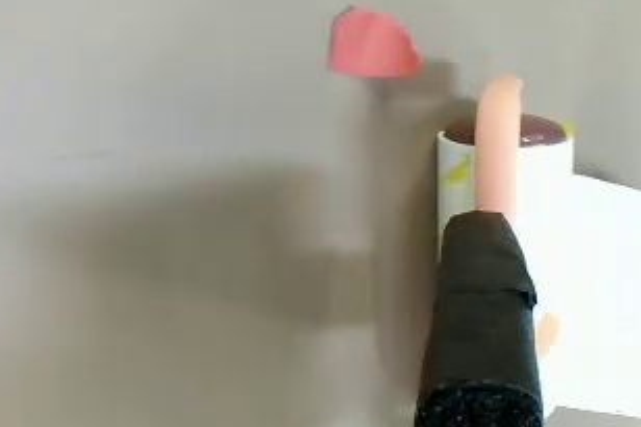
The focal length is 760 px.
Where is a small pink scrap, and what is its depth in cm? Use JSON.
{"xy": [371, 44], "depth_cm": 21.8}
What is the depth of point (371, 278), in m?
0.241
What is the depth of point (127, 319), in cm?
17.1
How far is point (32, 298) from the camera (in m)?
0.150
